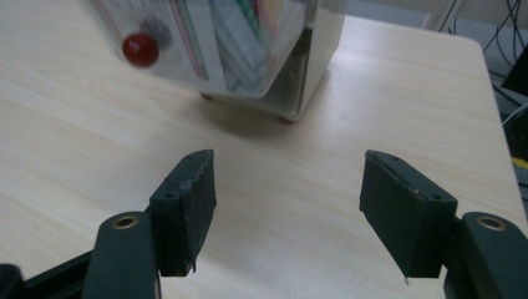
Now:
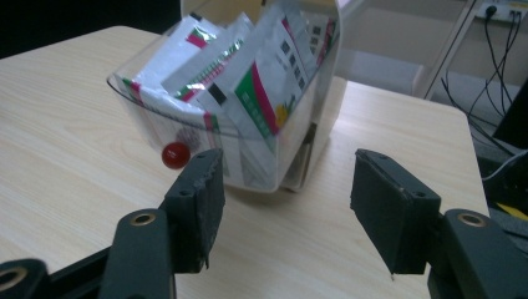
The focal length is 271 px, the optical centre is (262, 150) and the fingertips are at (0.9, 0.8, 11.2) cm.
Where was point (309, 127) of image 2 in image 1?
[303, 31]
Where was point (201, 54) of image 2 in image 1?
out of view
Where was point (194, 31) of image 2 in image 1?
out of view
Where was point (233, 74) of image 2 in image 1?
out of view
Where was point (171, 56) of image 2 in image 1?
out of view
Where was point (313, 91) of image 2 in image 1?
out of view
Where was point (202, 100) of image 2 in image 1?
out of view
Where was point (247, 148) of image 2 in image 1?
[223, 27]
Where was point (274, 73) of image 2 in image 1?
out of view
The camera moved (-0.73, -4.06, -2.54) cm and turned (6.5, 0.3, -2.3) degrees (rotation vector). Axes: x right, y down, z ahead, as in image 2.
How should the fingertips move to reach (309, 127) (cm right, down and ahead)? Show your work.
Same point in image 1: (303, 31)
Lens distortion: small
Corrected for the turn = (303, 31) rotated by (-6.5, -0.3, 2.3) degrees = (304, 68)
Parallax in y = 68 - 127 = -59 px
Pixels from centre = 68 - 150 = -82 px
Depth = (focal length * move down - pixels from centre * move ahead) / parallax = (271 * (-4.06) - (-82) * (-2.54)) / (-59) = (-1100.26 - 208.28) / (-59) = -1308.54 / (-59) = 22.2 cm
Right of the camera = (x - centre x) * depth / focal length = (309 - 262) * 22.2 / 271 = 3.9 cm
Down from the camera = (y - centre y) * depth / focal length = (127 - 150) * 22.2 / 271 = -1.9 cm
From the fingertips = (right, down, depth) - fingertips = (3.9, -1.9, 22.2) - (0.9, 0.8, 11.2) = (3.0, -2.7, 11.0) cm
Between the fingers? no
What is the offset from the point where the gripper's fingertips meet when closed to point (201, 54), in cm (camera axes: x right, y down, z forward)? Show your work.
Same point in image 1: out of view, so can't triangulate
Depth: about 15.5 cm
Right of the camera = (x - centre x) * depth / focal length = (201 - 262) * 15.5 / 271 = -3.5 cm
Down from the camera = (y - centre y) * depth / focal length = (54 - 150) * 15.5 / 271 = -5.5 cm
From the fingertips = (right, down, depth) - fingertips = (-3.5, -5.5, 15.5) - (0.9, 0.8, 11.2) = (-4.4, -6.3, 4.3) cm
Between the fingers? no
